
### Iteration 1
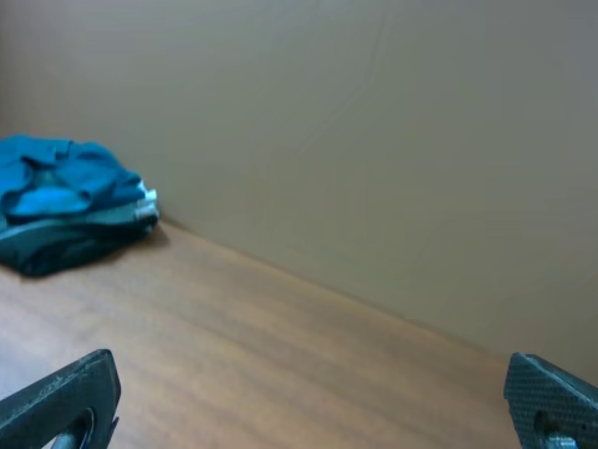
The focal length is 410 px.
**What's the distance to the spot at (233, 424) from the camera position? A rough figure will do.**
Around 381 mm.


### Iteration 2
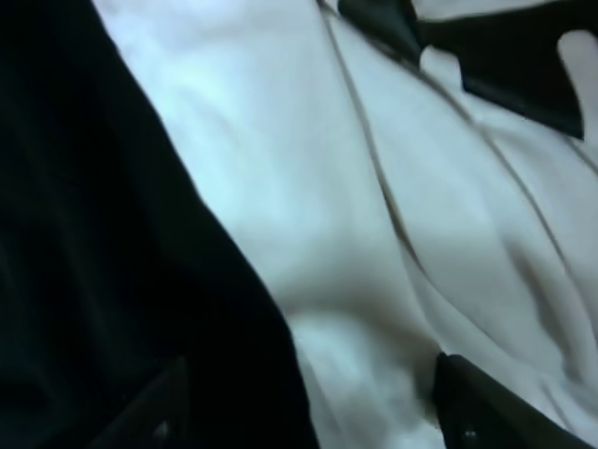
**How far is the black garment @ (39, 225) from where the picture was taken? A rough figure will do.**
122 mm, roughly.

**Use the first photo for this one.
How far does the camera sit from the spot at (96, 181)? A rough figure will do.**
About 635 mm from the camera.

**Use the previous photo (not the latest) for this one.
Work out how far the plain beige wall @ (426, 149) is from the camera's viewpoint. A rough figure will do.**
Around 566 mm.

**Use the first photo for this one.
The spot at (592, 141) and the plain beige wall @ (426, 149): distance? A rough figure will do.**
Best guess: 203 mm.

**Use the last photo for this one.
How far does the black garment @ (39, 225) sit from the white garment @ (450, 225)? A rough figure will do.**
The distance is about 115 mm.

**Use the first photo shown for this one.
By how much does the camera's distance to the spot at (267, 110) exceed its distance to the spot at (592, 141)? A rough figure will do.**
177 mm farther.

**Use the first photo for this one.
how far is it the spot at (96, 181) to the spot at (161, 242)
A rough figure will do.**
~144 mm

